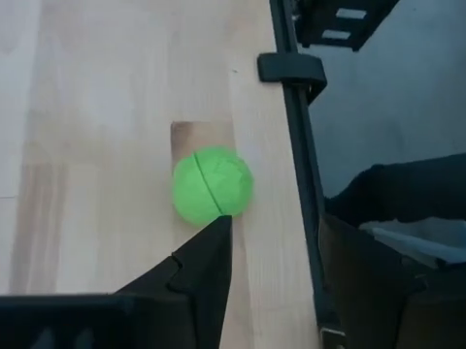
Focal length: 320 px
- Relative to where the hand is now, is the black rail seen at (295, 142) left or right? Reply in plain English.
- The lateral correction needed for the black rail seen at (295, 142) is to the right.
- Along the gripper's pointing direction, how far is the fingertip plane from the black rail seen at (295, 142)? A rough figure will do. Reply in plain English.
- The remaining forward travel before the fingers are even with the black rail seen at (295, 142) is 0.15 metres.
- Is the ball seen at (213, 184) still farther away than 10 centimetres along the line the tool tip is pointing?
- No
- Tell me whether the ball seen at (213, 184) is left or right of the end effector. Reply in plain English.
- In the photo, the ball seen at (213, 184) is found to the left of the gripper.
